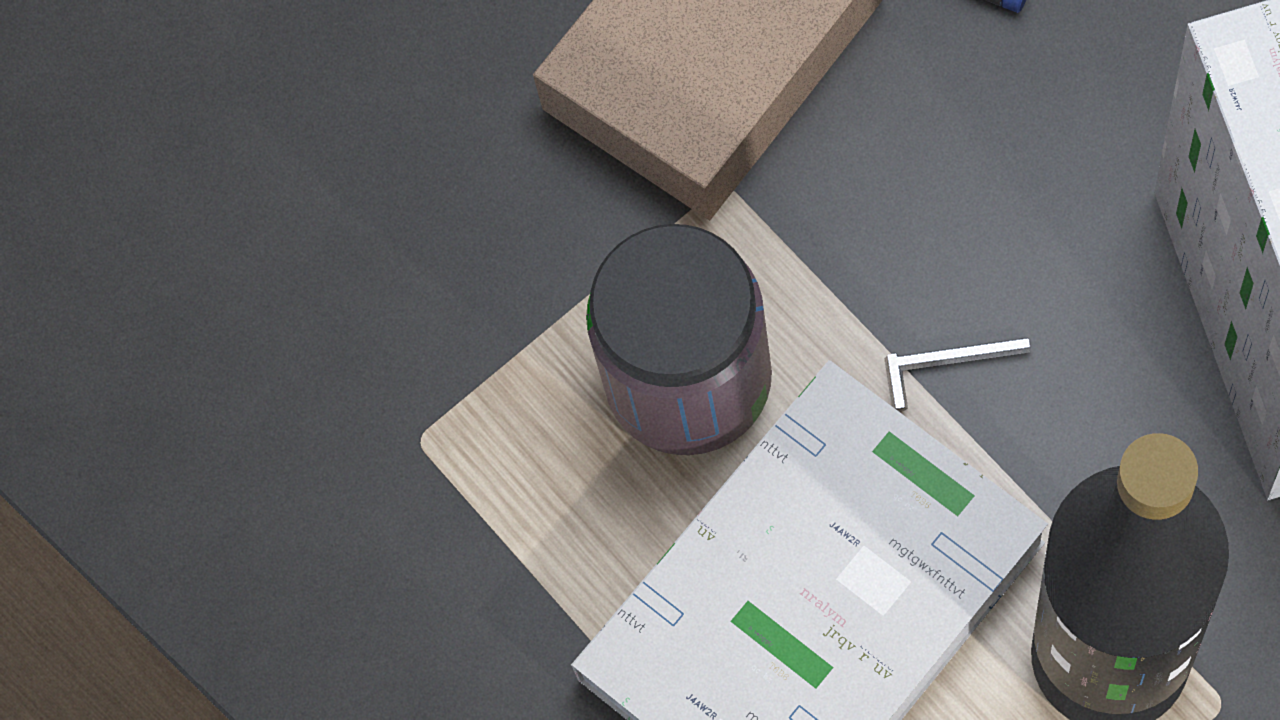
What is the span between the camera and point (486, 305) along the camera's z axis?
1.548 m

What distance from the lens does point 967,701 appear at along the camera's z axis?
146.0 cm

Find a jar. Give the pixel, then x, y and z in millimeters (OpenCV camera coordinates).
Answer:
[680, 339], at (19, -10, 1411)

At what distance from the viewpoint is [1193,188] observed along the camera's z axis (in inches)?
56.70

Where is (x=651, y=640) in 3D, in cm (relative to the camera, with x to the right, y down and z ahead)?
(0.5, 13.3, 144.8)

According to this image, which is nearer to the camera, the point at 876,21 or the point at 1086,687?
the point at 1086,687

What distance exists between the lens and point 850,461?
1.469m

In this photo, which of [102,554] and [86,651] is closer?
[102,554]

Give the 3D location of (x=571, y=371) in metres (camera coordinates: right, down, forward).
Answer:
(-0.034, 0.006, 1.532)

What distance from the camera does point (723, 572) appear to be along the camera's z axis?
145.6 centimetres

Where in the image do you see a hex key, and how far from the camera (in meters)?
(943, 358), 1.510 meters

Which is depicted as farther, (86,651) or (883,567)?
(86,651)

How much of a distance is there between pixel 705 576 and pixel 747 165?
225 millimetres

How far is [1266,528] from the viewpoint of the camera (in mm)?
1476

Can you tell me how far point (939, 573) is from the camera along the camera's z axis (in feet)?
4.747

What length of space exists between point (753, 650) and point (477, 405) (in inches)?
7.80

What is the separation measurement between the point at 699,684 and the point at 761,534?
0.079 m

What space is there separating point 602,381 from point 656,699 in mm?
158

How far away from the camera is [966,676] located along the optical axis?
146.4 cm
